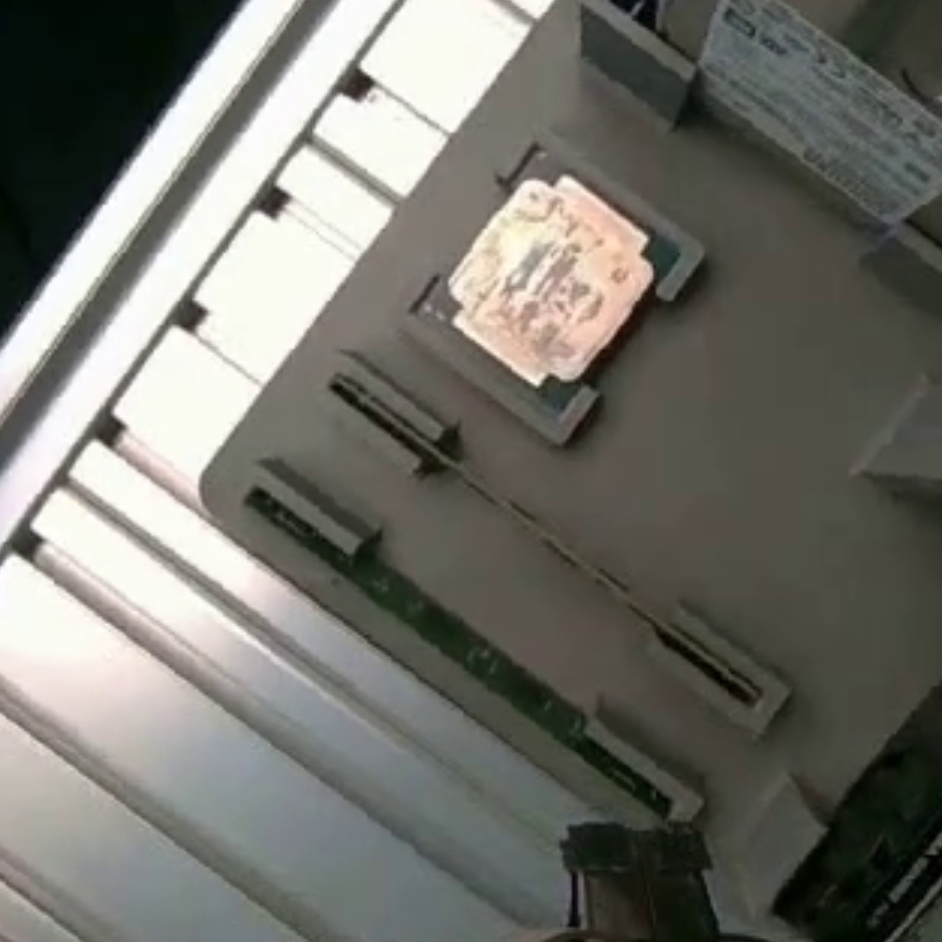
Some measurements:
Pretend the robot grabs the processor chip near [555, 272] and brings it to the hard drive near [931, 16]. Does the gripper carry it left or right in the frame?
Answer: Right.
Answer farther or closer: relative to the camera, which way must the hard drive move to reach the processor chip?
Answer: Farther.
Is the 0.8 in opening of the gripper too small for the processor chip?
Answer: Yes.
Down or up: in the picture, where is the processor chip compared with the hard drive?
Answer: Down.
